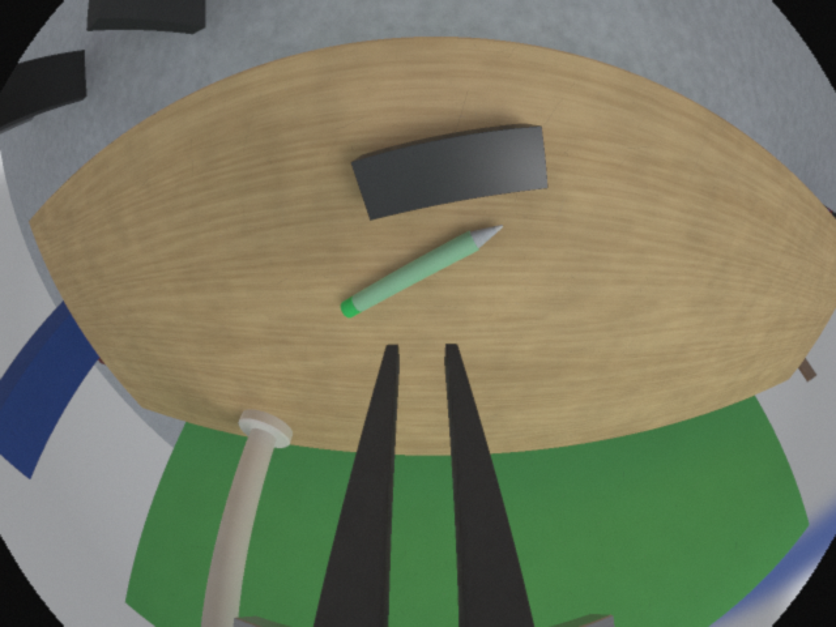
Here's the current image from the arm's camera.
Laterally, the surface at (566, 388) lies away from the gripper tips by 18 cm to the right.
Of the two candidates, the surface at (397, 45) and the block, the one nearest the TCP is the block.
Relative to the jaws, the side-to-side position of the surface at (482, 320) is 6 cm to the right.
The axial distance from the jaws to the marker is 9 cm.
